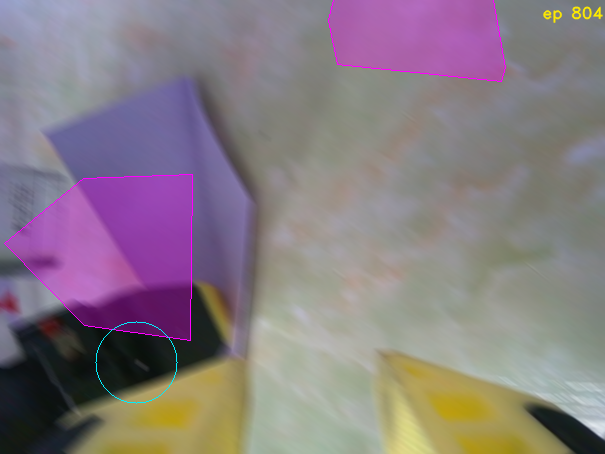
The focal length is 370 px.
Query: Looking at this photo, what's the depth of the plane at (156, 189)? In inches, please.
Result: ~8.8 inches
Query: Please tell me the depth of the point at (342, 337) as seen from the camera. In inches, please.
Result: ~6.6 inches
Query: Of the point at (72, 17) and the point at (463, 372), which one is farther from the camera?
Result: The point at (72, 17)
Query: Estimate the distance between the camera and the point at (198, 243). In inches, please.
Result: ~9.0 inches
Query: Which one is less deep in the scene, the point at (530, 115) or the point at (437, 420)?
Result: The point at (437, 420)
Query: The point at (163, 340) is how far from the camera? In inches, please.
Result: ~6.3 inches
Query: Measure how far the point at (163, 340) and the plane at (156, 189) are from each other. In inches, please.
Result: ~3.9 inches
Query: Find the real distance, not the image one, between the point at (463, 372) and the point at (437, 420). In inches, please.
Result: ~3.3 inches
